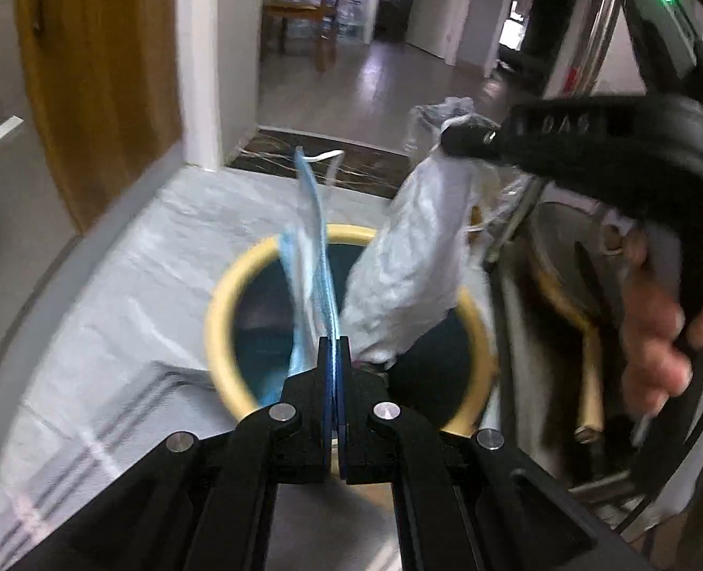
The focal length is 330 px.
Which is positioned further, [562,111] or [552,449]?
[552,449]

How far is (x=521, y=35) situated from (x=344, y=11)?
237.9cm

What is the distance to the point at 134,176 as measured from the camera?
0.595 metres

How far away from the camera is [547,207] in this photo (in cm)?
57.0

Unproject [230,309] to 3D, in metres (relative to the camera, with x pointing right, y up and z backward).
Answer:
(-0.102, -0.021, -0.265)

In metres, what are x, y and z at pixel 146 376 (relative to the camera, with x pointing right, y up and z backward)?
(-0.183, -0.085, -0.244)

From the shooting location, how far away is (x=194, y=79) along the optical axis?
0.618 meters

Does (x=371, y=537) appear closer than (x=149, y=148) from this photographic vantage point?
Yes

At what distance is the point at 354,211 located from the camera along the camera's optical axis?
0.799 metres

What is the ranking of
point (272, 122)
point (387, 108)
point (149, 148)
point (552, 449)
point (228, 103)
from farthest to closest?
point (387, 108) > point (272, 122) > point (228, 103) > point (149, 148) > point (552, 449)

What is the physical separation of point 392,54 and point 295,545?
311.9cm

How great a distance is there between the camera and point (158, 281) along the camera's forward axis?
57.2 cm

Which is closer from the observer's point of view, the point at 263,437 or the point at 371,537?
the point at 263,437

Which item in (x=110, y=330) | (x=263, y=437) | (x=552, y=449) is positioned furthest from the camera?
(x=110, y=330)

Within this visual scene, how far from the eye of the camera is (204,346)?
51.4 centimetres

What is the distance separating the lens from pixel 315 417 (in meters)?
0.080

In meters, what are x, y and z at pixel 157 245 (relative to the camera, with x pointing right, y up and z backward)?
(-0.425, 0.084, -0.624)

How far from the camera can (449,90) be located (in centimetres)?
185.8

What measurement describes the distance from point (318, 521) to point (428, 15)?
395.0 centimetres

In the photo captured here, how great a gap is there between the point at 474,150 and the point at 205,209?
0.713 metres

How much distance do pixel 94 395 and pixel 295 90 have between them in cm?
144.5

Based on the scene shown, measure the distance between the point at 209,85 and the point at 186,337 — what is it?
0.594 meters

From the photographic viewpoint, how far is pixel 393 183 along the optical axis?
918 mm
